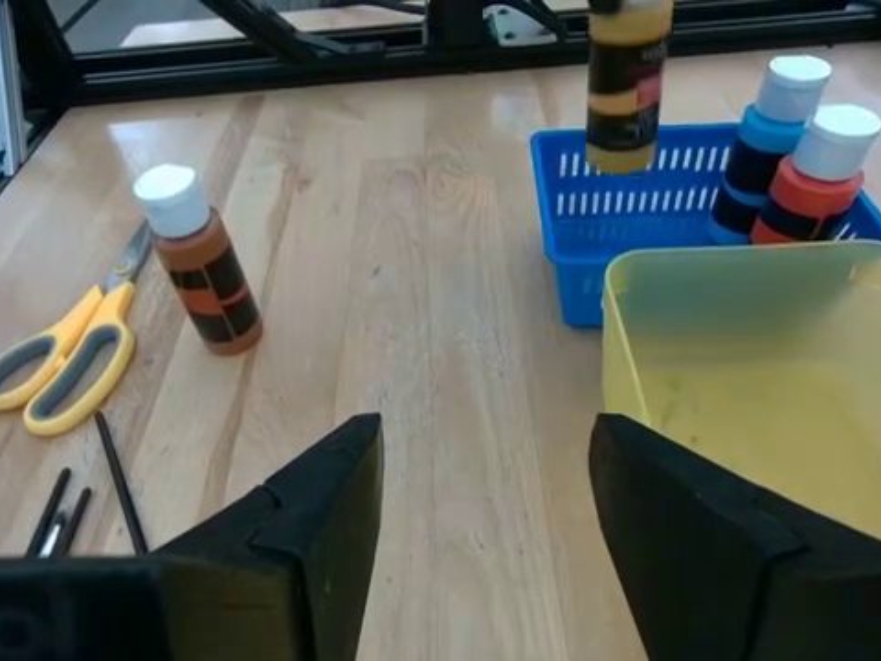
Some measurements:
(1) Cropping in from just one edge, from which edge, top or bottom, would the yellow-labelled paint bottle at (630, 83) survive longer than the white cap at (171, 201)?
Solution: bottom
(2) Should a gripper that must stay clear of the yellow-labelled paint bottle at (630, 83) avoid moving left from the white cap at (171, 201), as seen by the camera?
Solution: no
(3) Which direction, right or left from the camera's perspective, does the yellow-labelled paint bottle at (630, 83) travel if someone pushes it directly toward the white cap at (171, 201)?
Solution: left
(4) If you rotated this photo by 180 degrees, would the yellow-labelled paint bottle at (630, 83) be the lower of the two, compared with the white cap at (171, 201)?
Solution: yes
